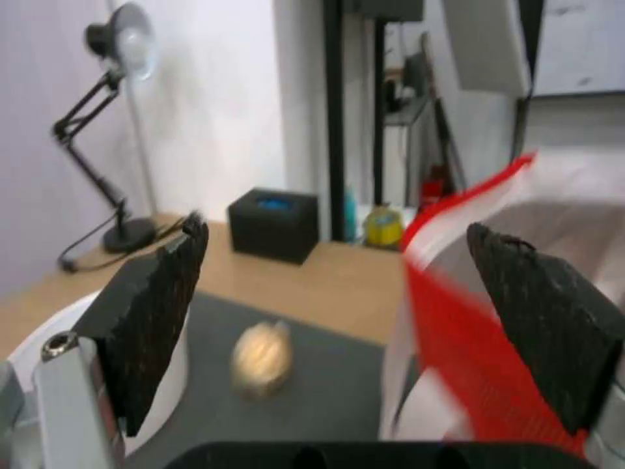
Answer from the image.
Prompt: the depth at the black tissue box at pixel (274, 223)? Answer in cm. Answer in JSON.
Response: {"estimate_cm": 73.8}

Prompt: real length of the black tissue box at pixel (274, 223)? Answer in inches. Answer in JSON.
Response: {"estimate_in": 8.7}

